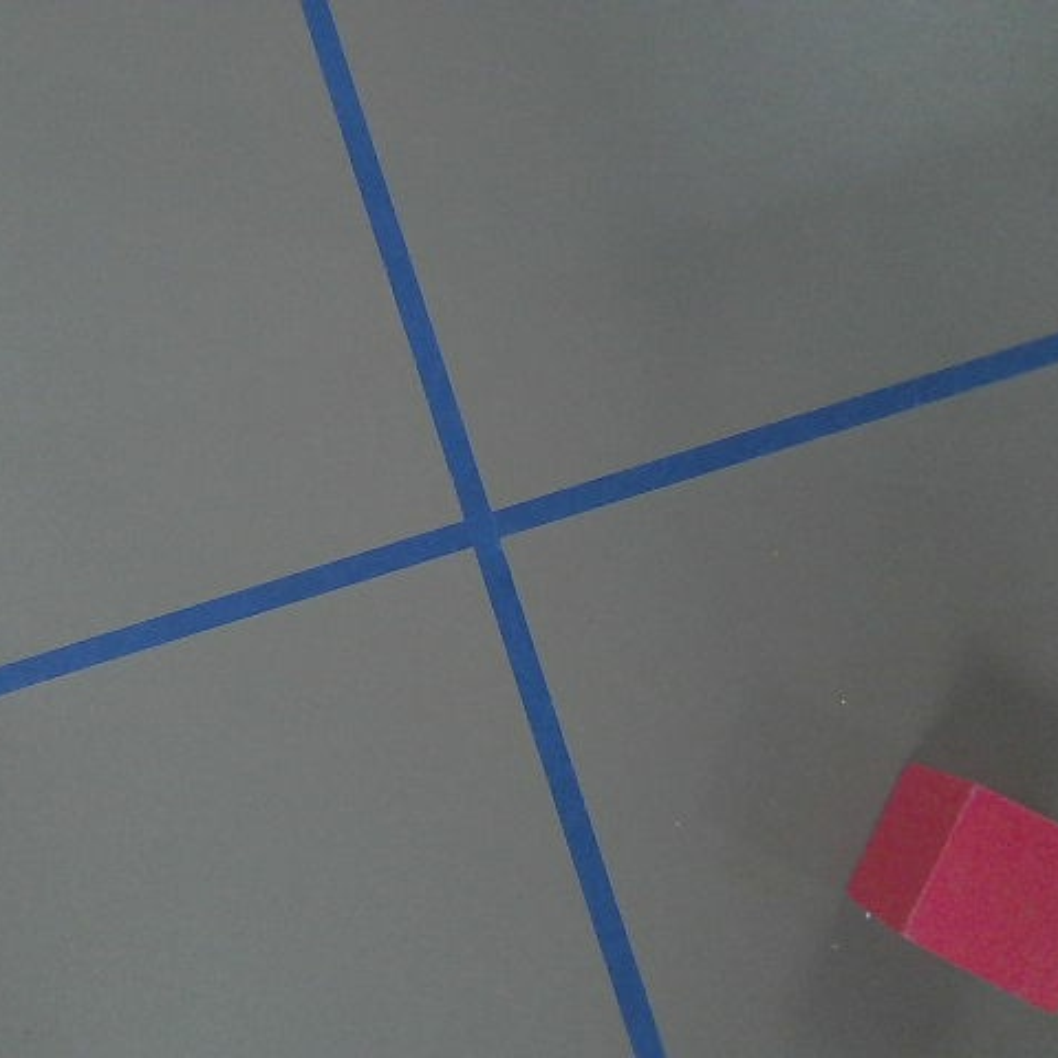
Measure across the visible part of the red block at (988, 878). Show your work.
True size ≈ 5.1 cm
Endpoints: (946, 963), (1024, 807)
Size in the image = sqrt((1024 - 946)^2 + (963 - 807)^2) = 174 px
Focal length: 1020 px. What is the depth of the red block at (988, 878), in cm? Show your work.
Depth = focal length * true size / size in the image = 1020 * 5.1 / 174 = 29.9 cm
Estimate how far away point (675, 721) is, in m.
0.36
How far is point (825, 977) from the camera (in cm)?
35.0
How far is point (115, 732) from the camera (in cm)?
37.3
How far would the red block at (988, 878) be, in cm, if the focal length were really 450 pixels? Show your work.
Depth = focal length * true size / size in the image = 450 * 5.1 / 174 = 13.2 cm
